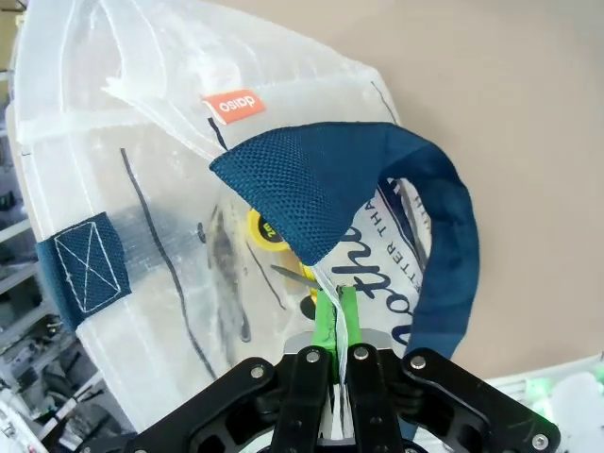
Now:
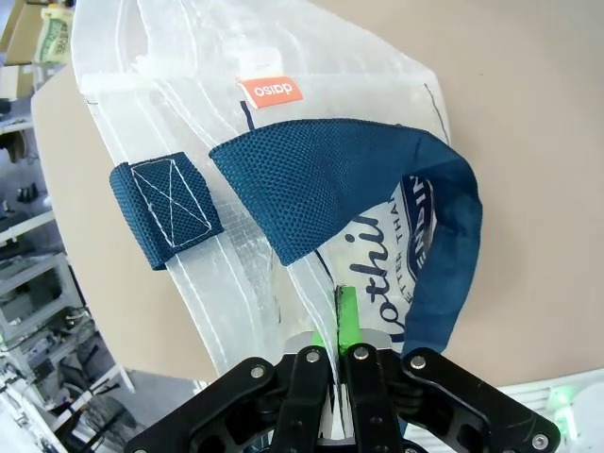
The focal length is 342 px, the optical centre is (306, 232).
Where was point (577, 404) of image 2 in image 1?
[555, 396]
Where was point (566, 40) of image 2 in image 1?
[534, 36]
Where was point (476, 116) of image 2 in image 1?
[441, 115]
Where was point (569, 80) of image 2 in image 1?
[536, 77]
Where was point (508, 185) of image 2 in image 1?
[475, 182]
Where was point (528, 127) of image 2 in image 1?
[495, 125]
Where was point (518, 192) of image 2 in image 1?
[485, 188]
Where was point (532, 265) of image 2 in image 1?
[502, 260]
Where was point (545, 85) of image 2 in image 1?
[512, 82]
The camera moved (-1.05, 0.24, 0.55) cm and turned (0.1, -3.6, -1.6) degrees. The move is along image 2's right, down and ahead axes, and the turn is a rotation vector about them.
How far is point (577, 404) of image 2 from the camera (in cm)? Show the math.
In image 1: (555, 396)
Lens distortion: too large to triangulate
Depth ≈ 34.4 cm
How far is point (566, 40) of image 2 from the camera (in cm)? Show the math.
In image 1: (534, 36)
Lens distortion: too large to triangulate
Depth ≈ 25.1 cm
